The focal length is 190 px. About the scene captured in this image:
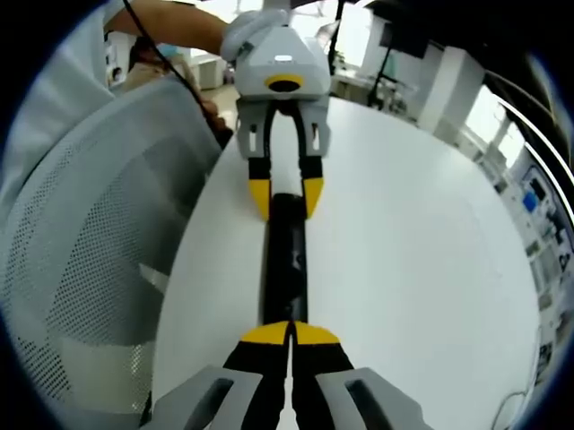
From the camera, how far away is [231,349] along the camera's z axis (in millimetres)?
134

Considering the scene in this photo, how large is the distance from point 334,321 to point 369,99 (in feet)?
6.845

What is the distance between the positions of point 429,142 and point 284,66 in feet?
2.304

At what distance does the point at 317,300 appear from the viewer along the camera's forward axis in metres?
0.169

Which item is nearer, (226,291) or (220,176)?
(226,291)

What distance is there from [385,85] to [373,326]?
93.09 inches

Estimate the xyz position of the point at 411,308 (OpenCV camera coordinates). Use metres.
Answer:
(0.141, 0.091, 0.171)

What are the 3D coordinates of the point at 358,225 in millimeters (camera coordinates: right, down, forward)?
(87, -6, 227)

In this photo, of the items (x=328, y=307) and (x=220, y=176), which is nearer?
(x=328, y=307)

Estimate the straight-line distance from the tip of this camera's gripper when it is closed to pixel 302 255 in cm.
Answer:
6.3

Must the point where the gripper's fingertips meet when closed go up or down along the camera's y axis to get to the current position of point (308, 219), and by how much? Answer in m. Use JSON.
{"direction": "up", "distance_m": 0.067}

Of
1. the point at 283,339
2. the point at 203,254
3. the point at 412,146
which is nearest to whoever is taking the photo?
the point at 283,339

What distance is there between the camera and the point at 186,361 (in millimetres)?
119

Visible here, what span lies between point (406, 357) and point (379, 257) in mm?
125

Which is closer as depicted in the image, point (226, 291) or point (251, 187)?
point (226, 291)

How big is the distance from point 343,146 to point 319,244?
0.237 meters

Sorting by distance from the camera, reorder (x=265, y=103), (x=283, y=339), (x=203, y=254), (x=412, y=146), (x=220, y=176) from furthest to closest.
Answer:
(x=412, y=146), (x=220, y=176), (x=203, y=254), (x=265, y=103), (x=283, y=339)

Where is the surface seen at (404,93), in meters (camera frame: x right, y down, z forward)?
(1.293, -1.530, 1.411)

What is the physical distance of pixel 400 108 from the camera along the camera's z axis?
1640mm

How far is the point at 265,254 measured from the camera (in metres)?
0.191

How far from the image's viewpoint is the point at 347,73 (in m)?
1.634

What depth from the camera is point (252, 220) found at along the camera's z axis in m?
0.211

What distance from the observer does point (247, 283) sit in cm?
17.0

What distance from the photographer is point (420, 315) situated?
16.6cm

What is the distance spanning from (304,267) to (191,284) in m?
0.111

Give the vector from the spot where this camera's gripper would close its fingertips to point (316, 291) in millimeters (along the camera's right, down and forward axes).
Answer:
(15, 4, 46)

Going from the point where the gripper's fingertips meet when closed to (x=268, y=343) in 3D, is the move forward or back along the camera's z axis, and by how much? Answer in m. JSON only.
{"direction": "back", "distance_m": 0.050}
